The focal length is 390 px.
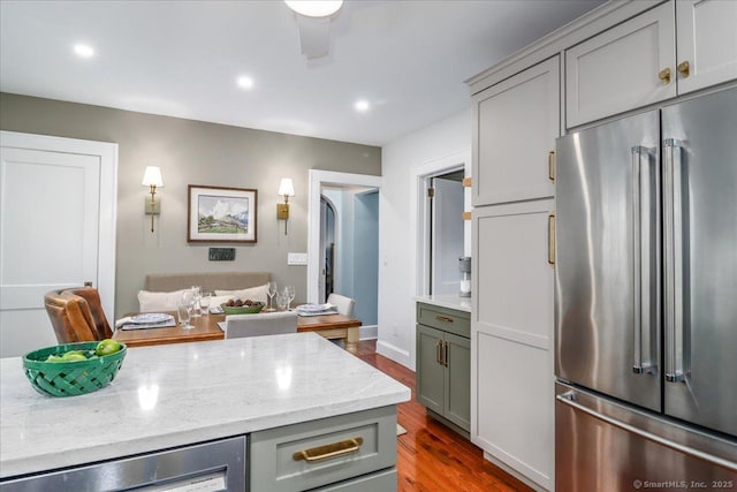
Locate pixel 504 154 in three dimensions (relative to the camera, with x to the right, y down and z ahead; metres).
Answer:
(0.76, -0.50, 2.19)

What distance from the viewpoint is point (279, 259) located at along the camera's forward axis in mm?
4254

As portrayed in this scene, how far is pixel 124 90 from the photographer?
317 centimetres

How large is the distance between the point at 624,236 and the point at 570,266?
276mm

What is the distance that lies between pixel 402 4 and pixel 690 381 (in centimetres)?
207

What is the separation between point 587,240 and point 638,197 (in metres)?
0.28

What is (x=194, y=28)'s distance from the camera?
229 cm

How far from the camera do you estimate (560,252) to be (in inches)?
71.4

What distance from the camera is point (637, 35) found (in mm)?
1556

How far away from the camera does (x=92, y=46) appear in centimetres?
251

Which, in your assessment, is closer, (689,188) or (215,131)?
(689,188)

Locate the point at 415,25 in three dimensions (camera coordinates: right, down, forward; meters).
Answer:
(0.27, -1.25, 2.25)

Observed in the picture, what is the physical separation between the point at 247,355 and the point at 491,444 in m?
1.63

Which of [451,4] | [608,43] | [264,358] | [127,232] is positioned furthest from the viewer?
[127,232]

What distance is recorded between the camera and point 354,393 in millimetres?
1006

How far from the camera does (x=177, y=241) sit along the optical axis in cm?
382

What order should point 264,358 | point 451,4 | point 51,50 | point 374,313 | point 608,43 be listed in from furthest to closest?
point 374,313
point 51,50
point 451,4
point 608,43
point 264,358

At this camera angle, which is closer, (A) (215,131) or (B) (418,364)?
(B) (418,364)

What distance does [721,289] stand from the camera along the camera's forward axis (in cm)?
126

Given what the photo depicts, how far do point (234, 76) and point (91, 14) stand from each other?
3.02 feet

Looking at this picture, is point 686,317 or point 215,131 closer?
point 686,317

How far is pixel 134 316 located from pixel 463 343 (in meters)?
2.33

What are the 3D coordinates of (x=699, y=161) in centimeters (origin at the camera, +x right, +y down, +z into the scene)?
(110, -28, 131)
